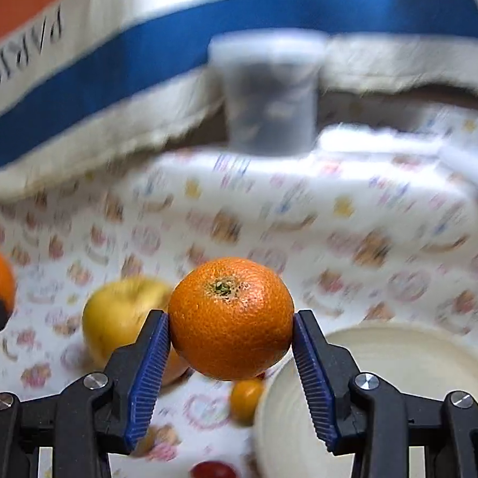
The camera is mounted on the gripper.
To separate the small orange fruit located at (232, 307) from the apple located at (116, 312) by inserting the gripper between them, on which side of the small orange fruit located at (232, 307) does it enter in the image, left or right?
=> left
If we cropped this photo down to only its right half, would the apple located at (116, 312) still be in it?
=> no
